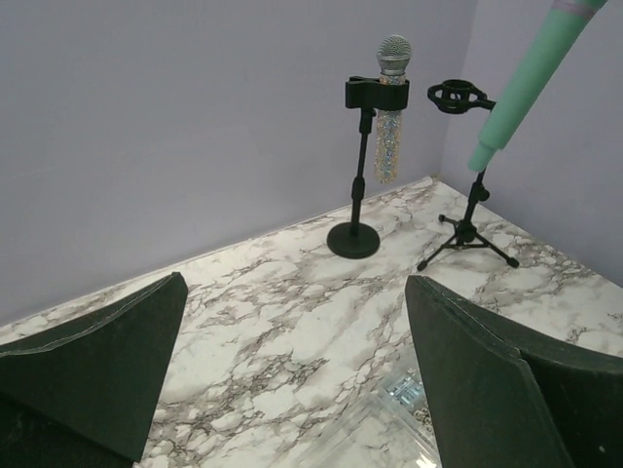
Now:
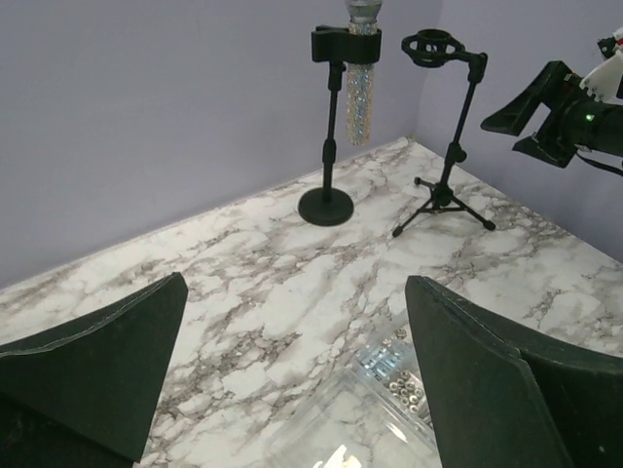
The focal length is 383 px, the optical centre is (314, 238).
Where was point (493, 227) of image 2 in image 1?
[516, 264]
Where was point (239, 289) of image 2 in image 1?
[270, 315]
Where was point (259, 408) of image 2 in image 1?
[287, 428]
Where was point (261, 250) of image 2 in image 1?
[291, 279]
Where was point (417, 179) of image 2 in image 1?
[441, 217]
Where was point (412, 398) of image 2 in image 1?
hidden
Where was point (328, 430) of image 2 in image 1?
[353, 454]
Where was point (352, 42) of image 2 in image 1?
[382, 91]
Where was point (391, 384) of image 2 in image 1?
[416, 412]
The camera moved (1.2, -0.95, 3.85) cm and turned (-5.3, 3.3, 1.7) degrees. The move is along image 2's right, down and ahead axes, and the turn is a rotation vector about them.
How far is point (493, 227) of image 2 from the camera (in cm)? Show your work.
In image 1: (516, 264)
Lens distortion: small
Corrected for the turn = (516, 264) rotated by (5.3, -3.3, -1.7) degrees = (489, 223)
Shift in x = 489 - 493 = -4 px, too small to triangulate
Depth by eye ≈ 72.6 cm
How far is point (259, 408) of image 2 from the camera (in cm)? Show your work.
In image 1: (287, 428)
Lens distortion: small
Corrected for the turn = (287, 428) rotated by (5.3, -3.3, -1.7) degrees = (271, 388)
Shift in y = 388 - 408 = -20 px
Pixels from centre = 388 - 238 = 150 px
Depth = (focal length * move down - pixels from centre * move ahead) / shift = (383 * (-0.95) - 150 * 3.85) / (-20) = (-363.85 - 577.5) / (-20) = -941.35 / (-20) = 47.1 cm
